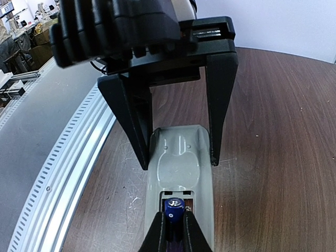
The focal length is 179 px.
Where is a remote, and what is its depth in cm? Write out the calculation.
Position in the image: (178, 168)
Endpoints: (146, 187), (213, 187)
Span in the image = 213 - 146 = 67 px
True span ≈ 4.7 cm
Distance from the camera = focal length * true span / span in the image = 179 * 4.7 / 67 = 12.6 cm
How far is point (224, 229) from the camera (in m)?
0.212
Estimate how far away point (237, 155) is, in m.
0.285
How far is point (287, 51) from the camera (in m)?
0.497
